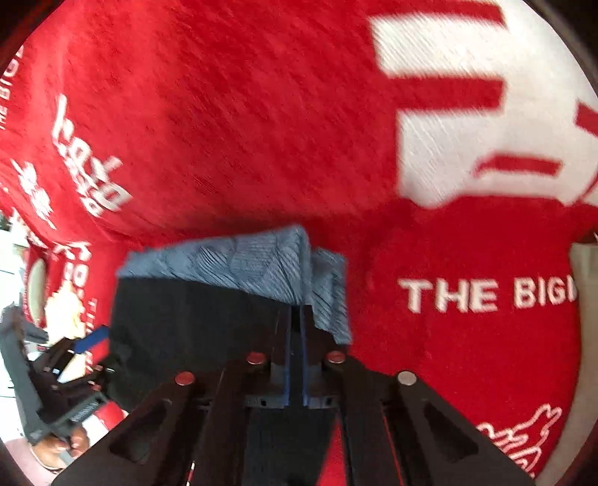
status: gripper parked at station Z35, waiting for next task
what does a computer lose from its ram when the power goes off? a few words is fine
all the data stored there
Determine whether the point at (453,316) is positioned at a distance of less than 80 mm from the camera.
Nope.
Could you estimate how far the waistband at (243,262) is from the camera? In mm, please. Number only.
157
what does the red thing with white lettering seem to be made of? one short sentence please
it seems to be made of soft, fuzzy fabric.
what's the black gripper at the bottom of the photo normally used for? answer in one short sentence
it's used for grabbing and holding things.
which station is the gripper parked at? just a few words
station Z35
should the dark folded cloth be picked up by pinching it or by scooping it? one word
pinching
